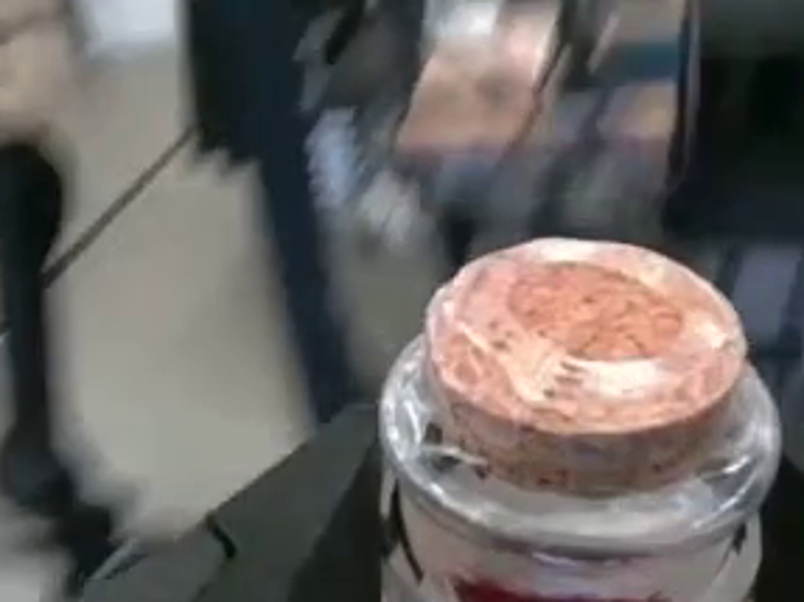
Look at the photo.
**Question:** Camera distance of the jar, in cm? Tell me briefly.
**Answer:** 8.2 centimeters.

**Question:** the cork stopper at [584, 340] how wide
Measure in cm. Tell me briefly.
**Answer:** I'd say 2.9 centimeters.

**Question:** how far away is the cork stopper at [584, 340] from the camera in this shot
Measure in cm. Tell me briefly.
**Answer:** 8.8 centimeters, roughly.

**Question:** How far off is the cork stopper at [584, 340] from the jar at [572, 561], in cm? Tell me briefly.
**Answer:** It's about 2.1 centimeters.

